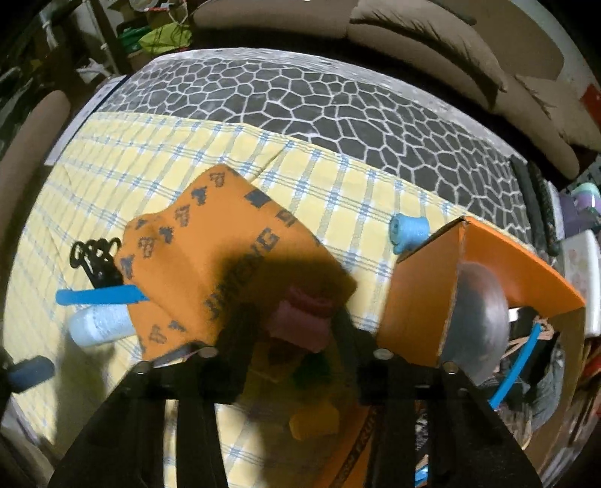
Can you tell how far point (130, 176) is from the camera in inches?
7.7 inches
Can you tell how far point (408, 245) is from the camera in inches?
6.7 inches
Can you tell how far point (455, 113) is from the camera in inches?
10.3 inches
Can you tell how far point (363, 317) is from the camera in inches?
6.7 inches
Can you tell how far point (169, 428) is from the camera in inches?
5.0 inches
